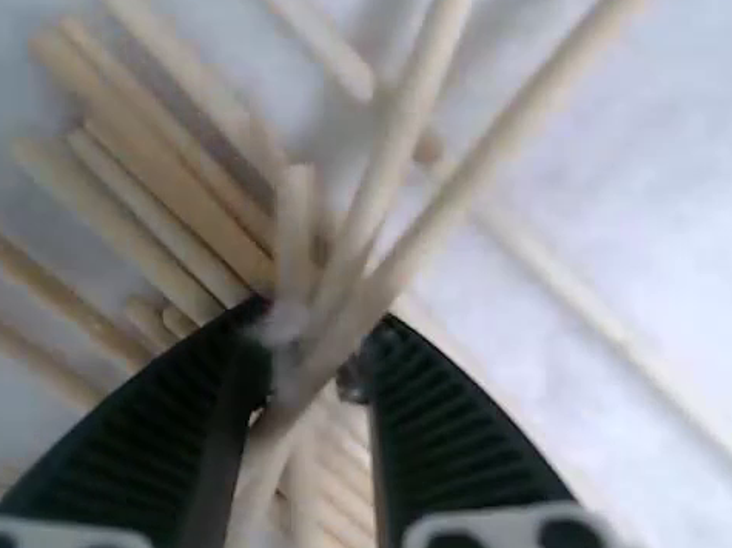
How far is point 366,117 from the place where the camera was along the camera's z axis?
0.101 m

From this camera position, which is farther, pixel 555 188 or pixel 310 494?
pixel 310 494

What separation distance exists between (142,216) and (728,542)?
0.459 ft

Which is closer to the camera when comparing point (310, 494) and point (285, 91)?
point (285, 91)

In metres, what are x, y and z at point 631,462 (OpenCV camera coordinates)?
(0.052, 0.037, 0.141)

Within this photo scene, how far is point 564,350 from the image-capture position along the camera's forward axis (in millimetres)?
125

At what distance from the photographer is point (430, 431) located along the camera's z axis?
10.0cm

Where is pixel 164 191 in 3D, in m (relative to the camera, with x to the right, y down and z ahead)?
(-0.032, -0.013, 0.107)

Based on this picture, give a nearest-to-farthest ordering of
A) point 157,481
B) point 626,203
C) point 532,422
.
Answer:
point 157,481 → point 626,203 → point 532,422

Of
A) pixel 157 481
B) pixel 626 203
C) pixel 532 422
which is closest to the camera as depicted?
pixel 157 481

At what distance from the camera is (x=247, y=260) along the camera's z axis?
0.114 metres

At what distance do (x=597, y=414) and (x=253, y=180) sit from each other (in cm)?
7.8

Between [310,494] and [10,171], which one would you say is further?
[310,494]

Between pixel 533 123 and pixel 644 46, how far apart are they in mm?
18

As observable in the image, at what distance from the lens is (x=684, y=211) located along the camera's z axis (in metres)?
0.111

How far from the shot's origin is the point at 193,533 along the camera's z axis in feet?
0.287

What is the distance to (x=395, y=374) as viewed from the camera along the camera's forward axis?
0.358 feet

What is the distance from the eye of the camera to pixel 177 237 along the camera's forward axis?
0.364 feet

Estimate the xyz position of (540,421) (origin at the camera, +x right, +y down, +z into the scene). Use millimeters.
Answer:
(33, 27, 134)

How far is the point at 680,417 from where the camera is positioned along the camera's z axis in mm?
135

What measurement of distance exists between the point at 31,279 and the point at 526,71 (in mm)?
85

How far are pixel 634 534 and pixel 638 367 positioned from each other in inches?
1.81

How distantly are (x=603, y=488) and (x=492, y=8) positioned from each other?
0.099 meters
